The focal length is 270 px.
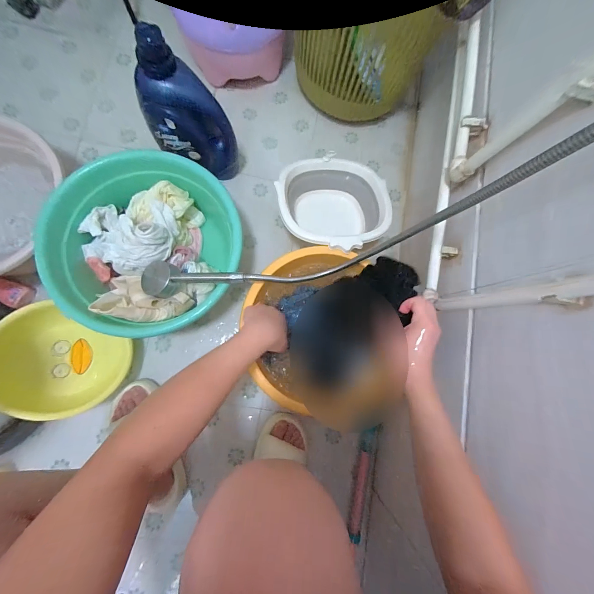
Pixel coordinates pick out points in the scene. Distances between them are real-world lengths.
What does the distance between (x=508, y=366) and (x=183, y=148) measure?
0.737 m

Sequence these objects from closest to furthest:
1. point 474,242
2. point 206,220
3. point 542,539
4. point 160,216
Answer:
point 542,539, point 474,242, point 160,216, point 206,220

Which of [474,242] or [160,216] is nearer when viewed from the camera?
[474,242]

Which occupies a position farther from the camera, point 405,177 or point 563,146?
point 405,177

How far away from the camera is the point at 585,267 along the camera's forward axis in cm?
28.3

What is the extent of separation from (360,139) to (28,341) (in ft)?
3.088

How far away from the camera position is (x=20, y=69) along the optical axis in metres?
0.762

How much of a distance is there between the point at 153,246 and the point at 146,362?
290 millimetres

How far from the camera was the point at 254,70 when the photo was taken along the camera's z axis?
74.5 cm

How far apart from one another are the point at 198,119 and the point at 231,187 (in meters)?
0.184

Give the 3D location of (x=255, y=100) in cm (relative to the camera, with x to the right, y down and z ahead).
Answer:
(-11.9, -57.1, 77.8)

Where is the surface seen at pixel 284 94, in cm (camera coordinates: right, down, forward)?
(-3.6, -60.0, 79.1)

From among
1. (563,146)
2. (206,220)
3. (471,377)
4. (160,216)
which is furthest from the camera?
(206,220)

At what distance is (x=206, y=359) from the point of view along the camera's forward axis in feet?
1.123

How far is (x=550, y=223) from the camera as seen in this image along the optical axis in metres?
0.328

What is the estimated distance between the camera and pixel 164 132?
0.577 meters

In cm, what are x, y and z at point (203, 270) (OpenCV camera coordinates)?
(-21.9, -6.2, 62.6)

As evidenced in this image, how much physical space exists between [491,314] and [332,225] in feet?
1.442

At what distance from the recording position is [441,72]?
73.0cm

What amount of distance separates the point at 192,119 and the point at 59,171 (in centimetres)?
30.5

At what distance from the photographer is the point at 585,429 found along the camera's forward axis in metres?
0.257

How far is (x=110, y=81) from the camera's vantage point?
2.344 feet

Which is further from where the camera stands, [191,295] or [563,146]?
[191,295]
